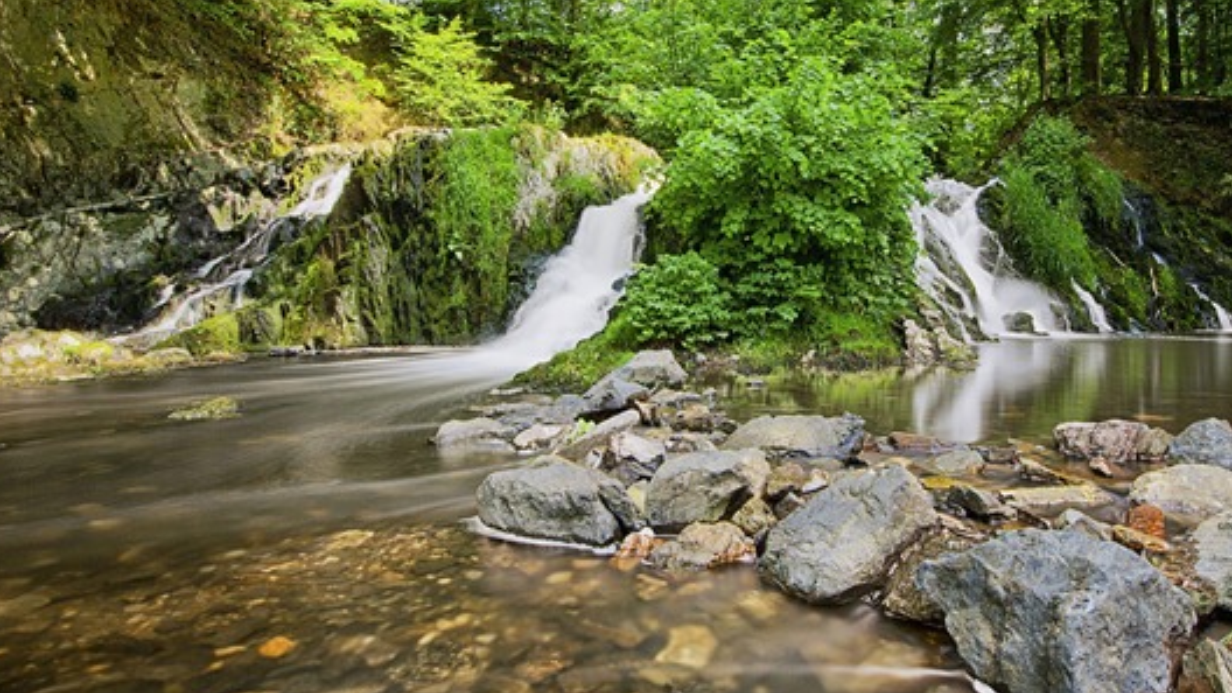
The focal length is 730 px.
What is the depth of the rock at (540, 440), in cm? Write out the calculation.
Endpoints: (513, 438), (569, 428)
Physical size ~ 36.2 cm
Size in the image = sqrt((569 - 513)**2 + (438 - 428)**2) = 57 px
Depth = focal length * physical size / size in the image = 730 * 36.2 / 57 = 463.6 cm
